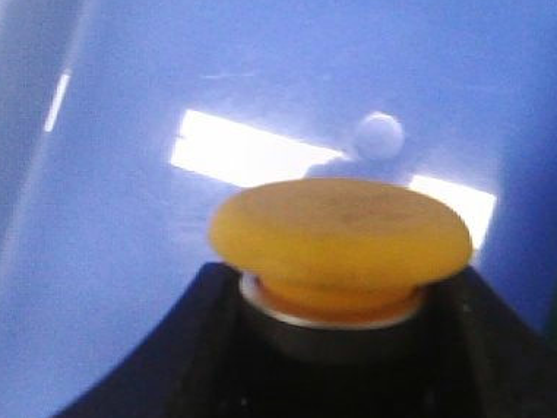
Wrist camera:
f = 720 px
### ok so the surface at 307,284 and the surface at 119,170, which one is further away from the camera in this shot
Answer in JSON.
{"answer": "surface at 119,170"}

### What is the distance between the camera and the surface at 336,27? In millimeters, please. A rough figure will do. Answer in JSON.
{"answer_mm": 234}

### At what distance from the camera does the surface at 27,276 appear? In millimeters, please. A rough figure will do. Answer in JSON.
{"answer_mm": 247}

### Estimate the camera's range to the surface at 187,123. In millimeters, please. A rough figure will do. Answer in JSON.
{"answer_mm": 241}

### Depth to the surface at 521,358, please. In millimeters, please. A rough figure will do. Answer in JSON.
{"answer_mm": 87}

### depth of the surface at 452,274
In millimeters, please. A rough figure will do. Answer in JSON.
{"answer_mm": 113}

